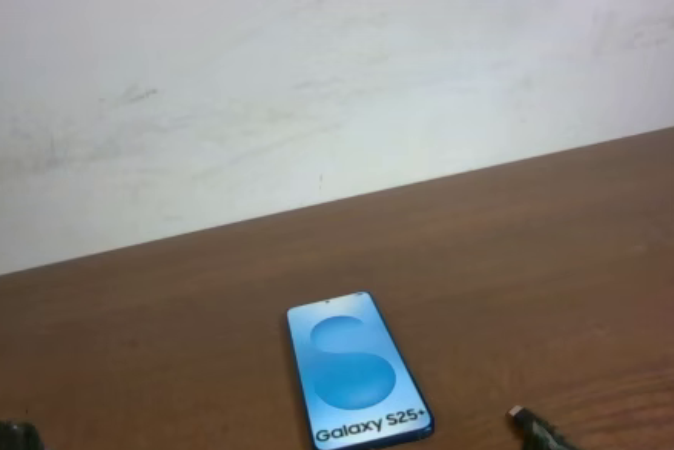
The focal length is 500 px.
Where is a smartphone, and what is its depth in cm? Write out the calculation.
Pixel: (360, 373)
Edges: (301, 385), (403, 362)
Span in the image = √((403 - 301)² + (385 - 362)²) = 105 px
Actual span ≈ 7.3 cm
Distance from the camera = focal length × actual span / span in the image = 500 × 7.3 / 105 = 34.8 cm
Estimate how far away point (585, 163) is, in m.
0.603
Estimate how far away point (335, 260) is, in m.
0.505
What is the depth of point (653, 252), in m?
0.423
